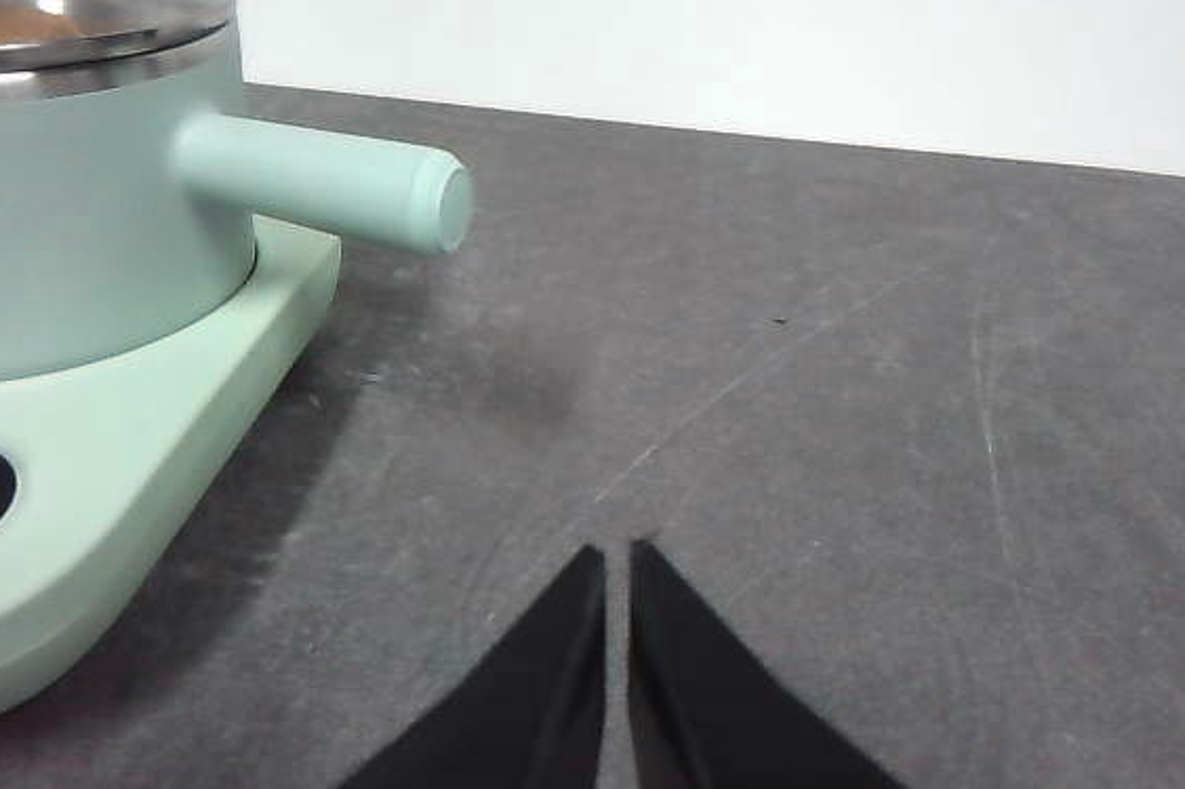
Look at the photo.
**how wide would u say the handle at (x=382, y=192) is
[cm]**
approx. 2.8 centimeters

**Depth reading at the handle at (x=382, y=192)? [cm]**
approx. 26.4 centimeters

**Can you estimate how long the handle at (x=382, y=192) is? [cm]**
approx. 8.6 centimeters

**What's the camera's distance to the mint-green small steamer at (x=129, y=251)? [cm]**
approx. 27.6 centimeters

